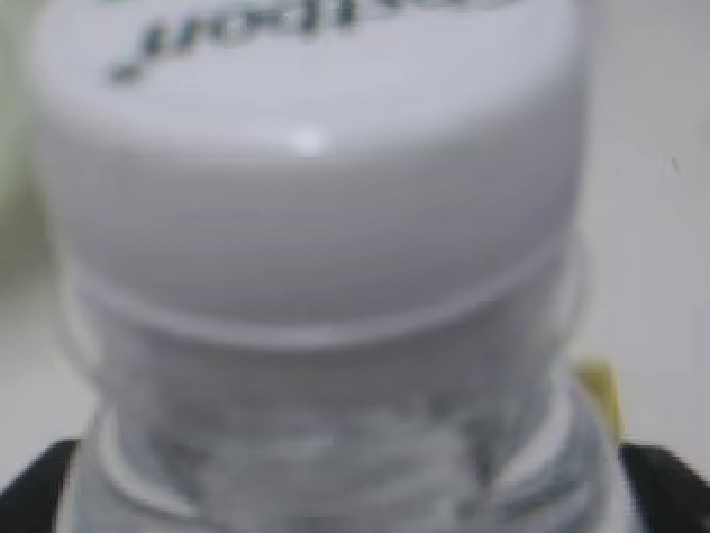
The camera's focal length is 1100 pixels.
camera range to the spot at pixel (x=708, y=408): 297 mm
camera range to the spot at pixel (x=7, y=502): 102 mm
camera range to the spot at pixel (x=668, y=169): 342 mm
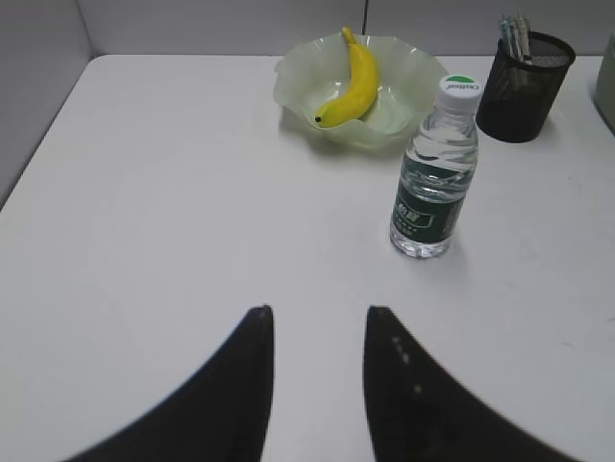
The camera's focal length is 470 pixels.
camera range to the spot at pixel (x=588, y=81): 670 mm
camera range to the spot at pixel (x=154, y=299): 417 mm
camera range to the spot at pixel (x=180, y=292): 422 mm
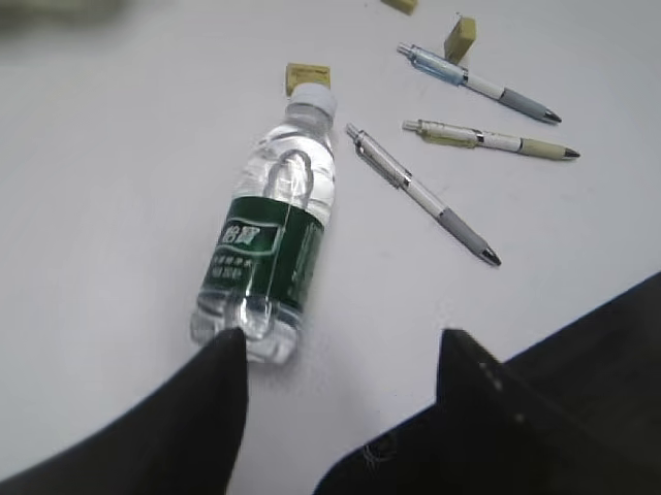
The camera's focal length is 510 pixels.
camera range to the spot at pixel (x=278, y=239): 276 mm
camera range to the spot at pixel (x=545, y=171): 398 mm
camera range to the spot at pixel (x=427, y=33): 419 mm
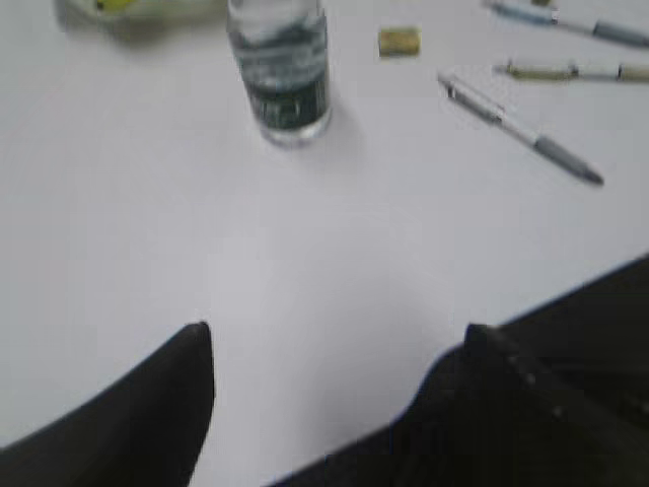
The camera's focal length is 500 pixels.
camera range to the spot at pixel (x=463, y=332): 331 mm
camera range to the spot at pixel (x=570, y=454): 70 mm
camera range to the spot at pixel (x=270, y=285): 348 mm
